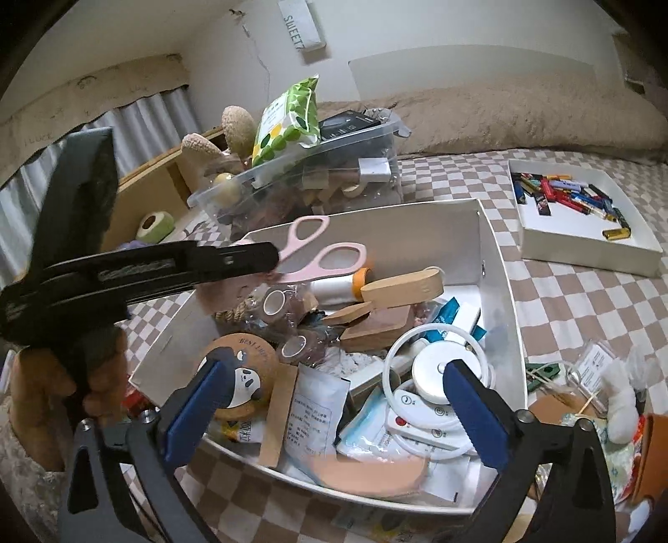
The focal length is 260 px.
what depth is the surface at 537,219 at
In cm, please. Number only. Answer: 33.3
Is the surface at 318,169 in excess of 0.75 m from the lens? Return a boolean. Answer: false
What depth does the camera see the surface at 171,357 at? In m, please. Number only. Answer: 0.233
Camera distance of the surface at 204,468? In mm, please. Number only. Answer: 205
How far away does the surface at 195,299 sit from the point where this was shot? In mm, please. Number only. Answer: 272
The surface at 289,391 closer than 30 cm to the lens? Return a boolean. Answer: true
